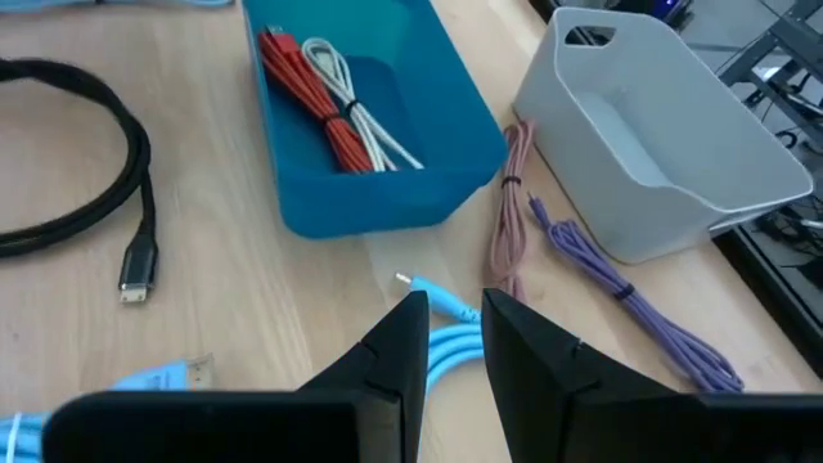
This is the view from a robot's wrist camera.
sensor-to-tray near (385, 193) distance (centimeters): 21.4
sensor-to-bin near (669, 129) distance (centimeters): 36.7
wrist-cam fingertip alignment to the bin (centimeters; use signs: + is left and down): -21.7, -1.3
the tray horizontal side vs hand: left
